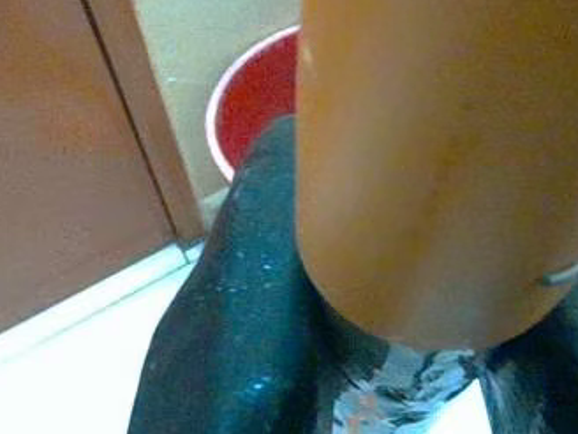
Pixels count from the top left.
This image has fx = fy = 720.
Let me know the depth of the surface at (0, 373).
88.3 centimetres.
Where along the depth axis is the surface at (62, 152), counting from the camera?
77.2 centimetres.
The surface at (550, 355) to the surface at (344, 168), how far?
2.6 centimetres.
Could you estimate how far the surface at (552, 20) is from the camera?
4.2 centimetres.
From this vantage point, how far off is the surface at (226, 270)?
6.6 centimetres.
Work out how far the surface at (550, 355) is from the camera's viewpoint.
6.6 centimetres.
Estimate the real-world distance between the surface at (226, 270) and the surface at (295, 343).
0.9 centimetres.
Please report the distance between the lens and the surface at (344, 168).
6.1 centimetres.
